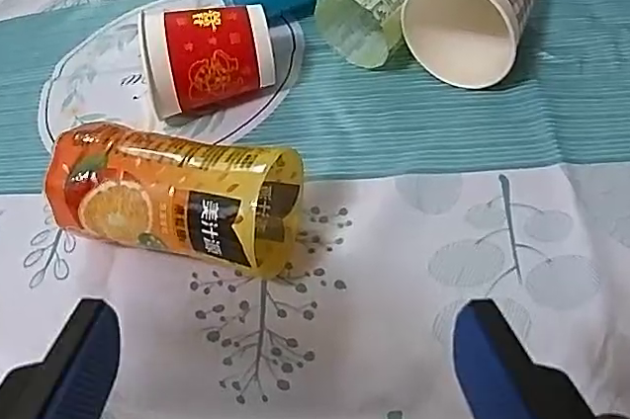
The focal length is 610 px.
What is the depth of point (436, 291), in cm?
26.9
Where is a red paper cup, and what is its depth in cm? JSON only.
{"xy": [214, 58], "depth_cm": 35.1}
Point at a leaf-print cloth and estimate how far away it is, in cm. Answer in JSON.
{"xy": [629, 259], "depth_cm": 25.5}
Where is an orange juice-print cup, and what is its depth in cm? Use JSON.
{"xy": [176, 206], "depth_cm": 26.8}
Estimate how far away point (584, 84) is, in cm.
33.9
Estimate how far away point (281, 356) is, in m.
0.262
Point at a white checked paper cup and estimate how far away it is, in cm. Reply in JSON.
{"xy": [471, 29], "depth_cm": 33.9}
